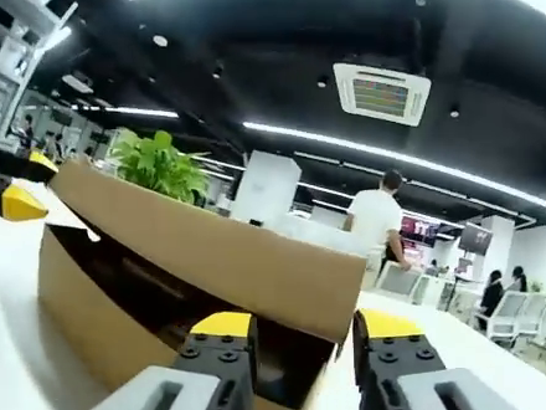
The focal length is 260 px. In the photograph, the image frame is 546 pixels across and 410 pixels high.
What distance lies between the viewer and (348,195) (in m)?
5.22

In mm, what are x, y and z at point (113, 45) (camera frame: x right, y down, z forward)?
(-2572, -2415, 2936)

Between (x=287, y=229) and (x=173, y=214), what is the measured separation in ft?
3.85

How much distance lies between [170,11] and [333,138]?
3052 mm

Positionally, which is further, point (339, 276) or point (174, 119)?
point (174, 119)

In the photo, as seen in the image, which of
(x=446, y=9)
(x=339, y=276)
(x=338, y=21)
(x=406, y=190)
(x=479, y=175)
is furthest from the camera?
(x=406, y=190)

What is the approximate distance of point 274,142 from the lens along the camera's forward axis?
507.6cm

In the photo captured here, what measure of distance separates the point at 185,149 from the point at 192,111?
94.0 cm

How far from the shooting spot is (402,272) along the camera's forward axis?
7.408 feet

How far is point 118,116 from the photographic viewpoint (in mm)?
5108

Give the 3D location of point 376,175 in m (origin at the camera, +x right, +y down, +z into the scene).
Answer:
(2.129, -0.594, 5.060)

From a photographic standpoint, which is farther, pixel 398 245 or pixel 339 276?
pixel 398 245

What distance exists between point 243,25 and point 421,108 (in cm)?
206.7

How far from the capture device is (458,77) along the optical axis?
182.0 cm

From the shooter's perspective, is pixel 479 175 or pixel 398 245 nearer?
pixel 398 245

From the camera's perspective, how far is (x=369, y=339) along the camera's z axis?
76 millimetres

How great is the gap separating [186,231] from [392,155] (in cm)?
424.2

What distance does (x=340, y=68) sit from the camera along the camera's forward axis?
219.7cm

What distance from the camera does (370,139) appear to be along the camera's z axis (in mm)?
3691

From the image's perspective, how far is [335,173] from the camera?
211.95 inches

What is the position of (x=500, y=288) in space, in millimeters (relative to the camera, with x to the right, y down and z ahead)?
(2484, 985, 1954)

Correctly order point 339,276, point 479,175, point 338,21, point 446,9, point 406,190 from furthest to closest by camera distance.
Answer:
point 406,190 → point 479,175 → point 338,21 → point 446,9 → point 339,276

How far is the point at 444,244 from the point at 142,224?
6.42 meters
